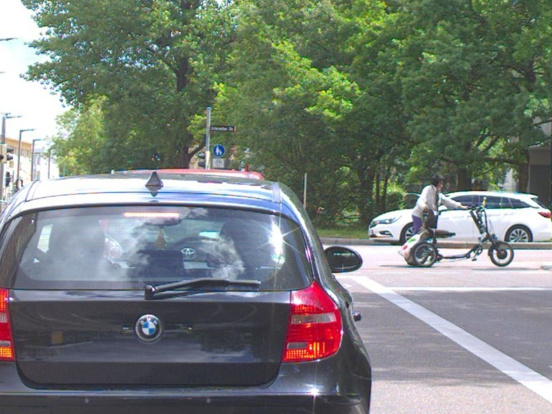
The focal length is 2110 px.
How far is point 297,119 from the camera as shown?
240 ft

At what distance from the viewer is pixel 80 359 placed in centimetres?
769

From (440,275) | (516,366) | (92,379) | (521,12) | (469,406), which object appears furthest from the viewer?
(521,12)

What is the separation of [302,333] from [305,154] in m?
68.2

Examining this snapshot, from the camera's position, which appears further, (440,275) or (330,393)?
(440,275)

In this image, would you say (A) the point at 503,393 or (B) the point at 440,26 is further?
(B) the point at 440,26

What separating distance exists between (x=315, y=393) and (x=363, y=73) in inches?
2378

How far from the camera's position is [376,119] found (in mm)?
69120

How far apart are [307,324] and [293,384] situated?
235mm

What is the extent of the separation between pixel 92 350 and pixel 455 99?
188 feet

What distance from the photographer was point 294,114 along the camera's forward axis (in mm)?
69891

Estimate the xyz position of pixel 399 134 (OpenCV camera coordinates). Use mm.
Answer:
(4269, -2490, 73151)

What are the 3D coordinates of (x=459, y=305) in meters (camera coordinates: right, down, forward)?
(1.99, 1.06, 22.85)

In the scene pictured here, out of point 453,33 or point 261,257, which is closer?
point 261,257

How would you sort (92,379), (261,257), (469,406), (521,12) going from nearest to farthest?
1. (92,379)
2. (261,257)
3. (469,406)
4. (521,12)

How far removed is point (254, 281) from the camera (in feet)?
27.1

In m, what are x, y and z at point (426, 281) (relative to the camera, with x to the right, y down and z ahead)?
(1.98, 0.97, 27.83)

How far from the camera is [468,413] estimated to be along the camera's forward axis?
42.3 feet

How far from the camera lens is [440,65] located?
60.1m

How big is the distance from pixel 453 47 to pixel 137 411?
5357 cm

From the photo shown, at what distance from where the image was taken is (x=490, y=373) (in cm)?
1550

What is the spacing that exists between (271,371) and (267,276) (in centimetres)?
61

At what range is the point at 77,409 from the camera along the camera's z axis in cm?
754
